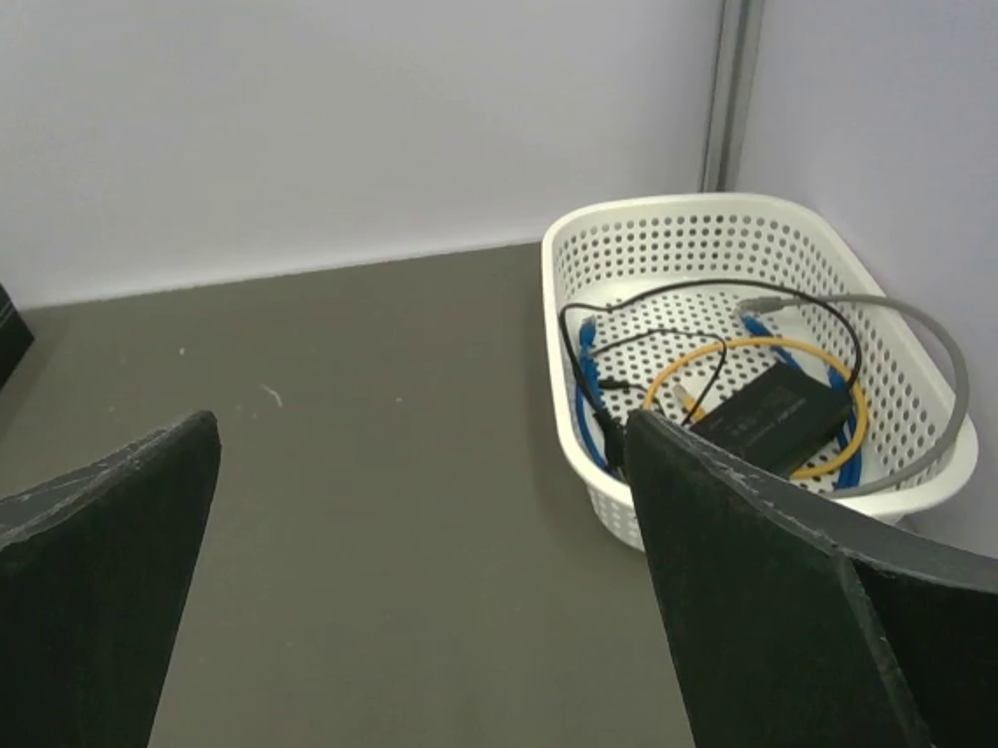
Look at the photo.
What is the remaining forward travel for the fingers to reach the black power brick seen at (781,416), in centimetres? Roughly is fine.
18
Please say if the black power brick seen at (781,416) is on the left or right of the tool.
right
